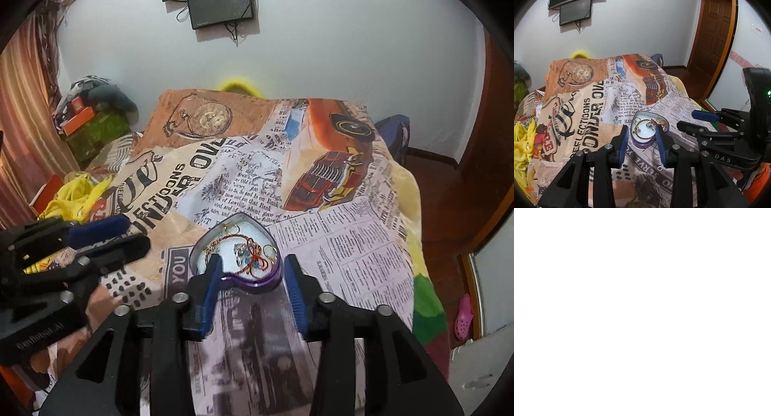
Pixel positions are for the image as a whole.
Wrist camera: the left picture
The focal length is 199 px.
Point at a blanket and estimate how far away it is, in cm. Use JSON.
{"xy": [337, 242], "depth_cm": 22.8}
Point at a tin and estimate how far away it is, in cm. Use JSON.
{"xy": [257, 286], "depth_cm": 18.6}
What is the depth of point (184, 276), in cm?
22.4
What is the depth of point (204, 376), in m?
0.136
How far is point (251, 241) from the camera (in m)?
0.224
